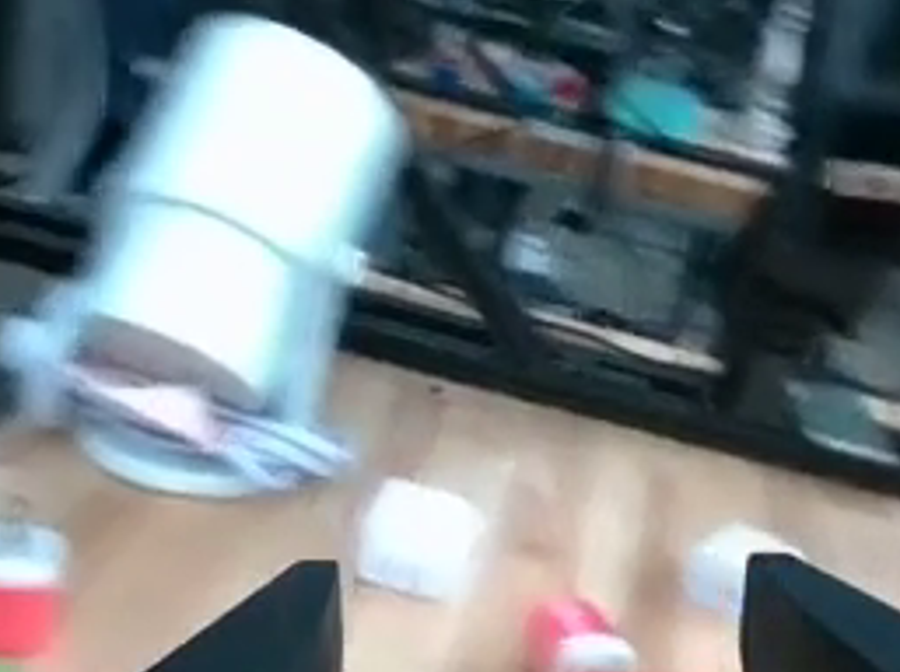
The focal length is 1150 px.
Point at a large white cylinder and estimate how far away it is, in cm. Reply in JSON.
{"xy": [250, 176], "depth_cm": 47.7}
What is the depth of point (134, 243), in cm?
47.4
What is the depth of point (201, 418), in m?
0.48
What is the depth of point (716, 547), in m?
0.52
